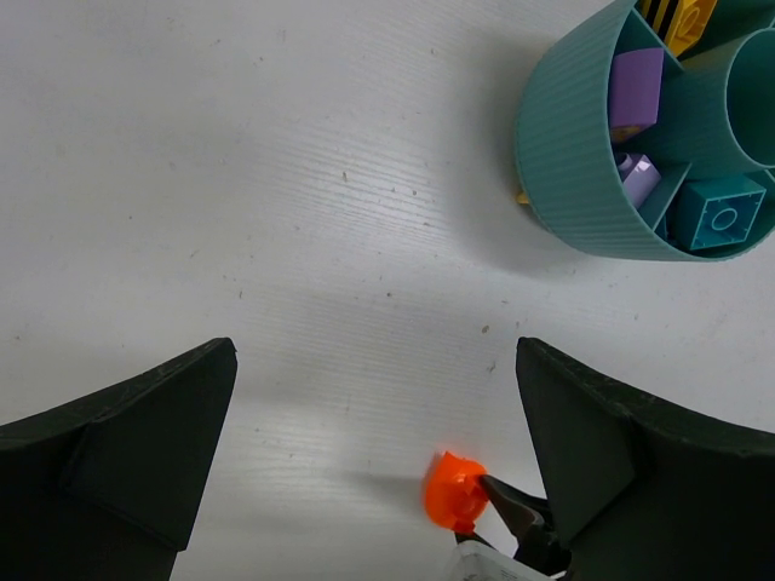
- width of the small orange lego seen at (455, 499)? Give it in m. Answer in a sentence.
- The small orange lego seen at (455, 499) measures 0.038 m across.
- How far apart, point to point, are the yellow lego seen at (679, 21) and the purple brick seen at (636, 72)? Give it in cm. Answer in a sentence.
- The segment joining the yellow lego seen at (679, 21) and the purple brick seen at (636, 72) has a length of 4.0 cm.
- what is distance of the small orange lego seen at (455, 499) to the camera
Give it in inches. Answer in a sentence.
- The estimated depth of the small orange lego seen at (455, 499) from the camera is 11.4 in.
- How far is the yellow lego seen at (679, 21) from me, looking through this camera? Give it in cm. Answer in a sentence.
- The estimated depth of the yellow lego seen at (679, 21) from the camera is 21.6 cm.
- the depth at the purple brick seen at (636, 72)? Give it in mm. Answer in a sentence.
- The purple brick seen at (636, 72) is at a depth of 205 mm.
